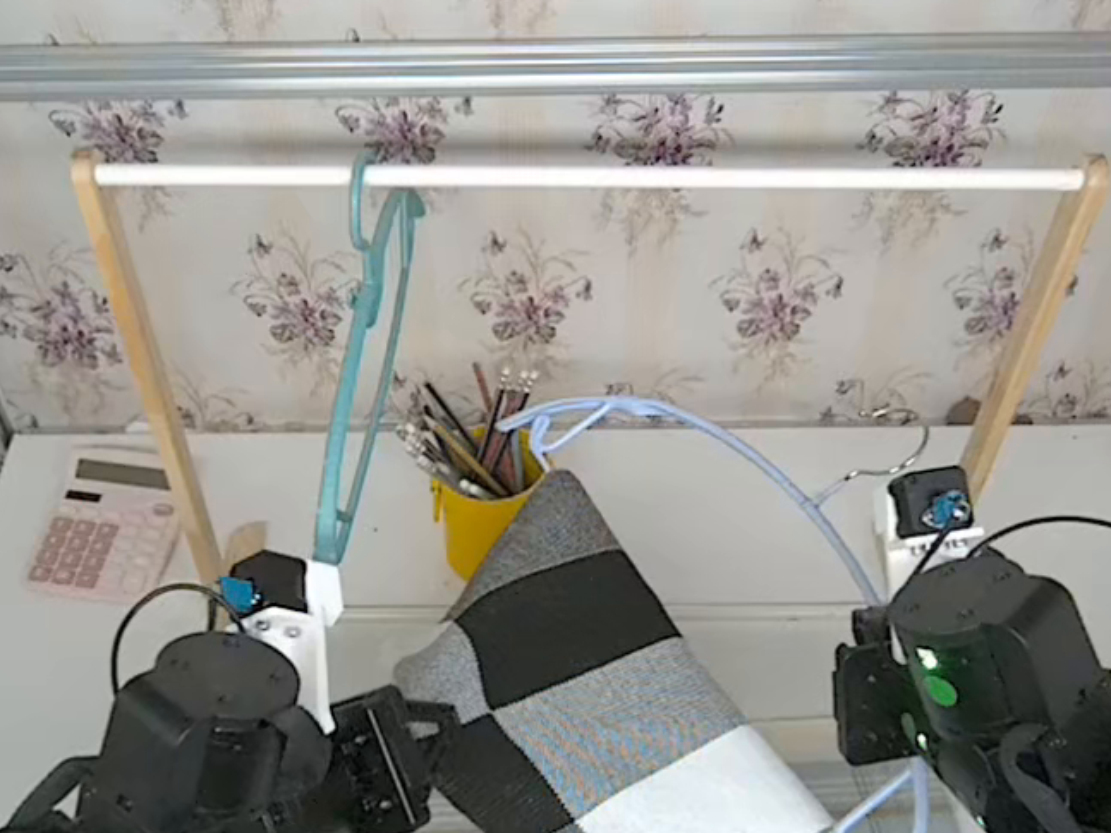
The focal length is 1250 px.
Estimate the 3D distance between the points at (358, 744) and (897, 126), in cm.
74.5
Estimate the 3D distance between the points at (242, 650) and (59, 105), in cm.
70.8
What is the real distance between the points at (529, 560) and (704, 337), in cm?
51.8
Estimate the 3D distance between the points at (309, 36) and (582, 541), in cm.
49.8
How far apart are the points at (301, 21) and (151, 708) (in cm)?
68.9
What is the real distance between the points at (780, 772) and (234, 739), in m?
0.321
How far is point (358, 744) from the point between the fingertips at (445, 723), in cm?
10.8
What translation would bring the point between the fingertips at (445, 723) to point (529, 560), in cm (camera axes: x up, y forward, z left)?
8.8, 7.4, -4.4
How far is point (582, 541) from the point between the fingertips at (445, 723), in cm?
15.2
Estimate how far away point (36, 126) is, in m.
1.031
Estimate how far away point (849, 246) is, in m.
1.134
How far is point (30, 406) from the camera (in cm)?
124.5
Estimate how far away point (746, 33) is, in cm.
99.2
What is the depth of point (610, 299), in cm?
116.8
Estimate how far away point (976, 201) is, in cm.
108.2
